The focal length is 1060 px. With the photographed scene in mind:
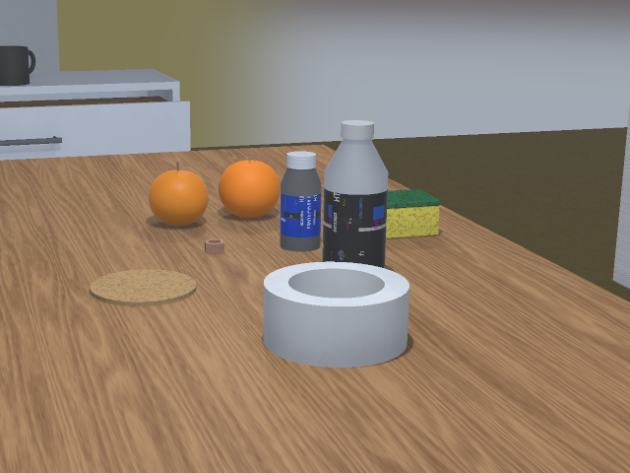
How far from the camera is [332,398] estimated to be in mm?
739

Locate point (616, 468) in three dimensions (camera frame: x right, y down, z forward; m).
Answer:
(0.183, 0.141, 0.648)

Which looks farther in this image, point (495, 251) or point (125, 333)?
point (495, 251)

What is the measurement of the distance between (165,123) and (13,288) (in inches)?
50.79

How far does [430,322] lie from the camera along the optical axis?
893 millimetres

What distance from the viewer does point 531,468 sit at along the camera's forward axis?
0.646 metres

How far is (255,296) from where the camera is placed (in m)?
0.951

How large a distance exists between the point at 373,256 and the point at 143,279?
213 mm

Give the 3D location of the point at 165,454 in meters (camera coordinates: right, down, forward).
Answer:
(-0.092, 0.134, 0.653)

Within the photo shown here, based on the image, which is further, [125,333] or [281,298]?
[125,333]

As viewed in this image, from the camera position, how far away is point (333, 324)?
785 mm

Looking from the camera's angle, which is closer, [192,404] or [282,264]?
[192,404]

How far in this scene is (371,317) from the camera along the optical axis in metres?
0.789

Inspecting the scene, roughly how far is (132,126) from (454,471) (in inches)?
65.43

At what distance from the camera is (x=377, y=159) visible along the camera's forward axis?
37.89 inches

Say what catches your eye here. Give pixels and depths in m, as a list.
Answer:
- nut [215, 246]: 1.075 m
- bottle [300, 203]: 1.078 m

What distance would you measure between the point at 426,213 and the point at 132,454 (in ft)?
1.870

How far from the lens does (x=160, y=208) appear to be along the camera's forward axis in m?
1.154
